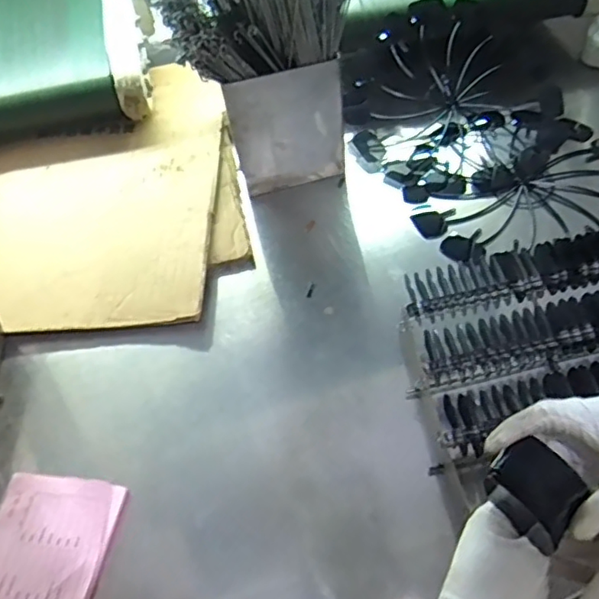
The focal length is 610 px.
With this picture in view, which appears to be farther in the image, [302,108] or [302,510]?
[302,108]

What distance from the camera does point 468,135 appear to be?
0.899 metres

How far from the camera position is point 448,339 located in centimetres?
62.7

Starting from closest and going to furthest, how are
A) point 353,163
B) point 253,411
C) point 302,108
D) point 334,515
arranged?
point 334,515, point 253,411, point 302,108, point 353,163

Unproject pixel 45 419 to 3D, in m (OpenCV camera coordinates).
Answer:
(-0.280, 0.131, 0.713)

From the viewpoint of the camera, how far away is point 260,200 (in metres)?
0.872

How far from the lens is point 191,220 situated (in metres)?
0.834

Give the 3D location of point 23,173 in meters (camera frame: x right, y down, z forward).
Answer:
(-0.398, -0.183, 0.901)

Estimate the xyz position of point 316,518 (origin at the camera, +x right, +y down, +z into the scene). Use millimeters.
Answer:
(18, 213, 622)

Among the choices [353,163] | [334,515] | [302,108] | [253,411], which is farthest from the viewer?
[353,163]

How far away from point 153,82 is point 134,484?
0.635 m

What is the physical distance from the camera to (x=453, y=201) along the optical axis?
0.822m

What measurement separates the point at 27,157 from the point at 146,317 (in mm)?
358

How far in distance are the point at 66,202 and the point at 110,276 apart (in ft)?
0.506

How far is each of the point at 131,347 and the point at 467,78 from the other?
620 mm

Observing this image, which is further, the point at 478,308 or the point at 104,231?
the point at 104,231

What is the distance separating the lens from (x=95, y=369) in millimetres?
740

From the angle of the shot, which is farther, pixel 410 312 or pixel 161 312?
pixel 161 312

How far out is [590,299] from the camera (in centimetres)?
61.4

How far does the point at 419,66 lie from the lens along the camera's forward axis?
35.24 inches

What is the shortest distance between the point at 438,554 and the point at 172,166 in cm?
61.4

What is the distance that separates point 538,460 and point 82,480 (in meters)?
0.450

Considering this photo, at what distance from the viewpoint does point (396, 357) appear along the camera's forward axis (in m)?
0.701
